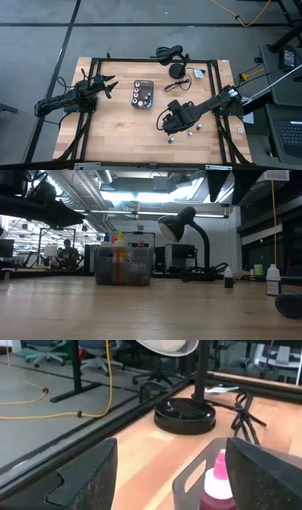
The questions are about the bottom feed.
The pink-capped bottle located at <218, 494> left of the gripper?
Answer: nope
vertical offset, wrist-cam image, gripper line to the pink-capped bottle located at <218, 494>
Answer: 4.0 inches down
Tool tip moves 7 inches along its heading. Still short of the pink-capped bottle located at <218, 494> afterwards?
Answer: nope
